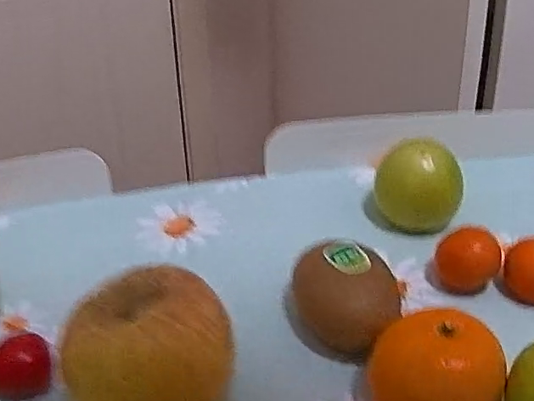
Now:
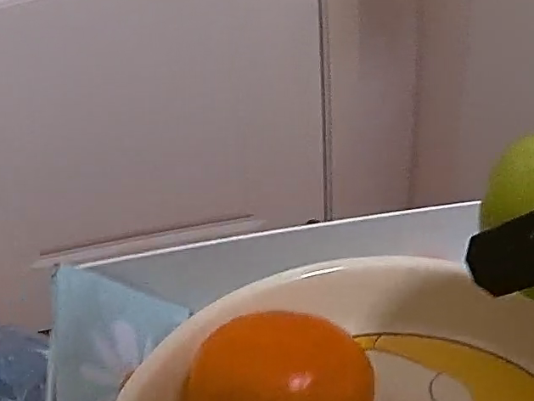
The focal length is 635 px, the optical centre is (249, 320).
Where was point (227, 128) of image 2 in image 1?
[93, 130]
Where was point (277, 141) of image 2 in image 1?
[140, 141]
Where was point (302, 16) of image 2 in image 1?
[156, 28]
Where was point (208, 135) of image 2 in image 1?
[76, 136]
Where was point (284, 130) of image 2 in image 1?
[146, 131]
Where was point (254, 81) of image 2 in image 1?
[115, 87]
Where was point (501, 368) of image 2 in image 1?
out of view
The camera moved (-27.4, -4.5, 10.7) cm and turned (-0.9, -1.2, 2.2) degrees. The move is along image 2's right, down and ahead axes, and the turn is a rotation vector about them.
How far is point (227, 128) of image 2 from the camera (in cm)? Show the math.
Match in image 1: (93, 130)
Lens distortion: too large to triangulate
Depth by eye ≈ 115.5 cm
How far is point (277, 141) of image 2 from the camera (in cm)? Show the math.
Match in image 1: (140, 141)
Lens distortion: too large to triangulate
Depth by eye ≈ 119.6 cm
